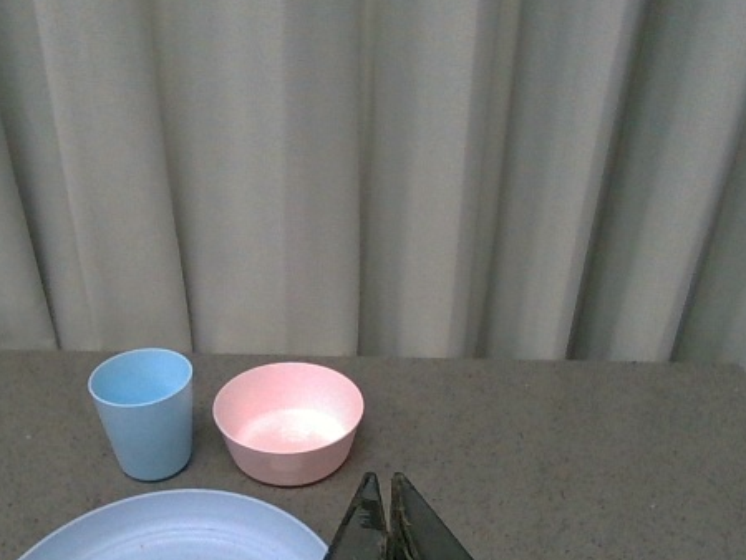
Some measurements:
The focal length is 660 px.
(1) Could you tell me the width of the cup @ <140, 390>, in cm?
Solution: The estimated width of the cup @ <140, 390> is 6.6 centimetres.
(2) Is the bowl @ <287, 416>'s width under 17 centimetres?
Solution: yep
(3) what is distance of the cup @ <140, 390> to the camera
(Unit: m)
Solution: The z-distance from the camera to the cup @ <140, 390> is 0.527 metres.
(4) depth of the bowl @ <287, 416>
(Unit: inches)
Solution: In camera coordinates, the bowl @ <287, 416> has a depth of 22.7 inches.
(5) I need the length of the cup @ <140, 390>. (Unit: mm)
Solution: Based on the photo, the length of the cup @ <140, 390> is estimated at 101 millimetres.
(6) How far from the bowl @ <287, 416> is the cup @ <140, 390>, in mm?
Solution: A string stretched from the cup @ <140, 390> to the bowl @ <287, 416> would measure 129 millimetres.
